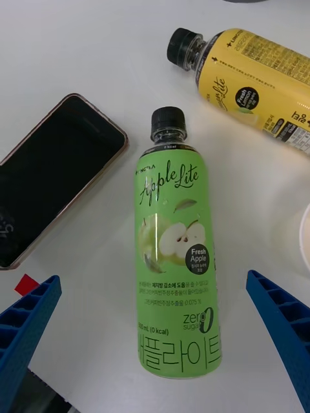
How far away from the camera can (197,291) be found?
0.174 meters

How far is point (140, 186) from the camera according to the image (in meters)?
0.198

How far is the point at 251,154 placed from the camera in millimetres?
248

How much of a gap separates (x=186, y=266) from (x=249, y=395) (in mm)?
137

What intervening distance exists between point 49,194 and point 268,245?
0.203m

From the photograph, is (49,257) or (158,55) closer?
(49,257)

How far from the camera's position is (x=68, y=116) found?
23.5 cm

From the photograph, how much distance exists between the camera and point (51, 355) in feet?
0.776

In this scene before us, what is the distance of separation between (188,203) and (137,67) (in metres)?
0.185

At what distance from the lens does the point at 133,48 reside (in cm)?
28.5

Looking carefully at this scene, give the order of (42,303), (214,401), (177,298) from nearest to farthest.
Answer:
(42,303)
(177,298)
(214,401)

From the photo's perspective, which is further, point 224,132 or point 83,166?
point 224,132

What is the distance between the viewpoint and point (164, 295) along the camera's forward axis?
17.3cm

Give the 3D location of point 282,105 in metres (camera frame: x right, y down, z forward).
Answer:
(0.101, -0.080, 0.197)

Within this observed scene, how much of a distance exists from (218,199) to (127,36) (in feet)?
0.709

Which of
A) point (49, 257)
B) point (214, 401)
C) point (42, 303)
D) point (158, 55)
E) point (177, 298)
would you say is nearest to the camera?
point (42, 303)

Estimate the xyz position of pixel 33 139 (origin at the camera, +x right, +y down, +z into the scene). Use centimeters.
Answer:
(-11.2, -6.3, 23.4)

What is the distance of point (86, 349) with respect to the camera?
234mm

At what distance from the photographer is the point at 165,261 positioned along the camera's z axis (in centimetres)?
17.7

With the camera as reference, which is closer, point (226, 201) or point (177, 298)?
point (177, 298)

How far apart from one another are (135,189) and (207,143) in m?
0.098

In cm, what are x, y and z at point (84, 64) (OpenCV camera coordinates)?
(-8.0, -16.5, 28.9)

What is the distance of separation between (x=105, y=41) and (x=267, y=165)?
0.231 metres
